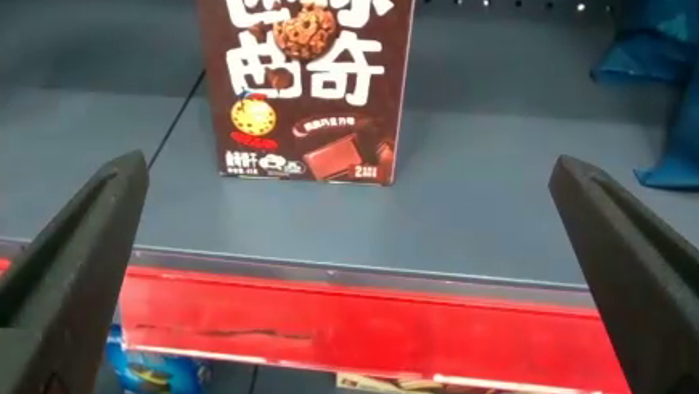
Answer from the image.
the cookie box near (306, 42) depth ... 222 millimetres.
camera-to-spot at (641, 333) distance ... 93 millimetres.
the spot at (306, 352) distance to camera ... 248 millimetres.
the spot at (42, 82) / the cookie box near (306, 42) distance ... 228 millimetres.
